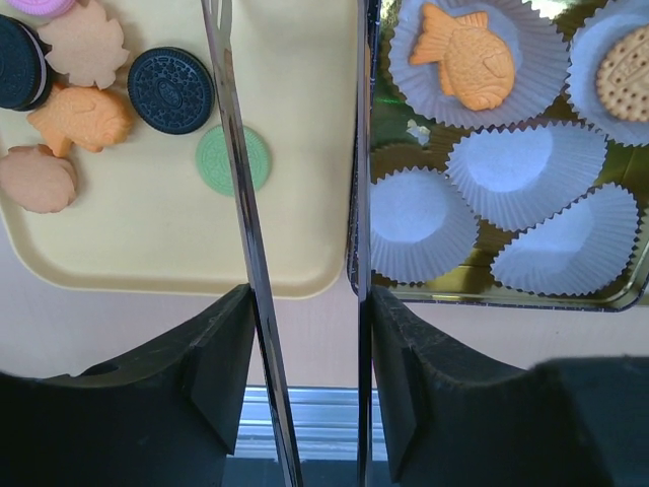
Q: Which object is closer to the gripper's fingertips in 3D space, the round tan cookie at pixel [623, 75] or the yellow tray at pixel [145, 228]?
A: yellow tray
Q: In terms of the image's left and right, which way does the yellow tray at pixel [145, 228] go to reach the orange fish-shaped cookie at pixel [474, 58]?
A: right
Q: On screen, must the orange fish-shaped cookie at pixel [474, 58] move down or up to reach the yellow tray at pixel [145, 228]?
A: down
